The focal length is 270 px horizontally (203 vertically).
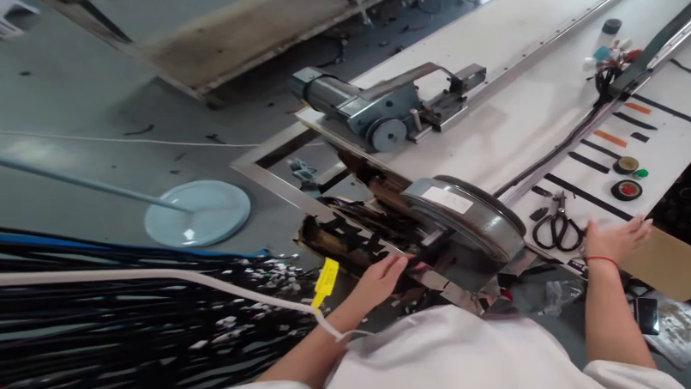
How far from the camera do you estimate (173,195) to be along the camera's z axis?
6.890 ft

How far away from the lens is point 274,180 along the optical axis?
0.751m

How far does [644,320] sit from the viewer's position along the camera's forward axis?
580 millimetres

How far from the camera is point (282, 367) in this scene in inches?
14.39

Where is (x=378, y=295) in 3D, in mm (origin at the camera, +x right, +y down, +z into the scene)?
(38, 195, 411)

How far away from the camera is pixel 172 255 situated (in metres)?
1.283

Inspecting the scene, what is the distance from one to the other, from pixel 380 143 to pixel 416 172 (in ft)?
0.319

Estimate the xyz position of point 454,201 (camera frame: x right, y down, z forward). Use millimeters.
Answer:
(127, 7, 337)

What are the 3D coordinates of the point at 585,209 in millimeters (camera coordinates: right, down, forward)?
(451, 23, 417)

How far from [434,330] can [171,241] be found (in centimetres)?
195.0

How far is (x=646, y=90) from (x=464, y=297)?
80.6 centimetres

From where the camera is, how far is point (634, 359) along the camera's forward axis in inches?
7.23

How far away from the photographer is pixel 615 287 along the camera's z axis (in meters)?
0.256

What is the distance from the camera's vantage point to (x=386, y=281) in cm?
41.7

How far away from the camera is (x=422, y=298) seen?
1.254 metres

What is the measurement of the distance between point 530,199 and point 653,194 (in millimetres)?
270
